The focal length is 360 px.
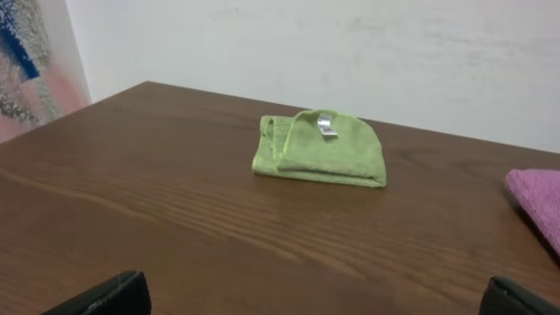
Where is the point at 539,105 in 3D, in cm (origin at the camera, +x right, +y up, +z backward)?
(41.1, 8.3, -53.6)

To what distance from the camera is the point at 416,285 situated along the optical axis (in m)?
0.310

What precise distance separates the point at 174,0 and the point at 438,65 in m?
0.502

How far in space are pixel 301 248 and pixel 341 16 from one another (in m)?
0.417

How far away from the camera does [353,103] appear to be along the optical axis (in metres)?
0.656

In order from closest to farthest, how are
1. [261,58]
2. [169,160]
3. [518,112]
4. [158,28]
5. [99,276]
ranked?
1. [99,276]
2. [169,160]
3. [518,112]
4. [261,58]
5. [158,28]

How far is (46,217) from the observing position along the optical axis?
1.295 feet

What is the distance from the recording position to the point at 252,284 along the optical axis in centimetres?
31.5

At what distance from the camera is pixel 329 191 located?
1.432ft

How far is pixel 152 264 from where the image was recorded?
0.337m

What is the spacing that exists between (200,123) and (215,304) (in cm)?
35.7

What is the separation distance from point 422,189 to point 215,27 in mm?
488

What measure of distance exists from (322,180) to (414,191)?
0.115 m

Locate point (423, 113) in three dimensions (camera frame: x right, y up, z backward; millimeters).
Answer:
(251, 77, -614)

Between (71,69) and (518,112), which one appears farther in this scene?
(71,69)

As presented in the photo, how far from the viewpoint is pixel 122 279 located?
88mm

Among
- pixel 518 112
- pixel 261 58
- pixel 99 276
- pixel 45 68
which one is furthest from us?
pixel 45 68

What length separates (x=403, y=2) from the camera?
1.822 feet

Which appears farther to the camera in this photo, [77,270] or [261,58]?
[261,58]

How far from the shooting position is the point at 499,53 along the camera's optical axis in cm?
53.0

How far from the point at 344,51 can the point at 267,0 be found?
0.162m

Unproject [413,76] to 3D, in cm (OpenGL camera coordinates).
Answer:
(22.5, 13.6, -59.4)

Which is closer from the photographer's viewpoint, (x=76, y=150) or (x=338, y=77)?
(x=76, y=150)
